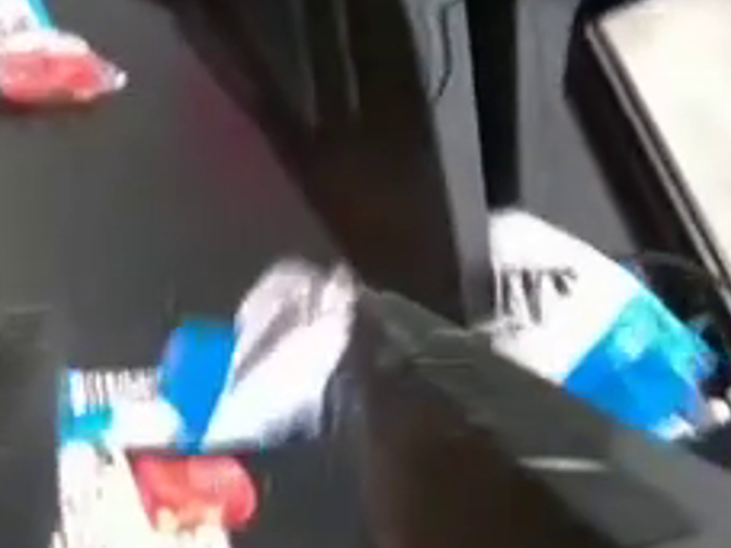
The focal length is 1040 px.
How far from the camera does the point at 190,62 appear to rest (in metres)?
0.500

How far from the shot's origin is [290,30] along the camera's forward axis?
17.9 cm

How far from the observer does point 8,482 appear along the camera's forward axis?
7.3 centimetres

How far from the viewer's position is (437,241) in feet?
0.555

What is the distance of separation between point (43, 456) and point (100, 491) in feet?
0.933

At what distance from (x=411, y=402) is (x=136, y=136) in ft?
1.277

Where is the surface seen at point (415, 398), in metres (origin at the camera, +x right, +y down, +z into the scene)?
(0.004, 0.010, 0.091)

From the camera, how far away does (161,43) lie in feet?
1.626

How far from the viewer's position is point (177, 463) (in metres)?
0.389

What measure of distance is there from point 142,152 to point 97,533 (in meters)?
0.178

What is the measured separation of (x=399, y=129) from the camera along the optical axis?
170 mm

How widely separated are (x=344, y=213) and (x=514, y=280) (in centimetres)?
2.9

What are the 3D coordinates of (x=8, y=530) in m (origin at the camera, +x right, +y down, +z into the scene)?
(-0.026, 0.019, 0.074)

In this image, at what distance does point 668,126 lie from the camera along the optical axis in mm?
2290

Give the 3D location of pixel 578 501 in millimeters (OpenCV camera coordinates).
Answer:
(12, 14, 71)

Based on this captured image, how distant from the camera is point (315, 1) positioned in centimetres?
17.5
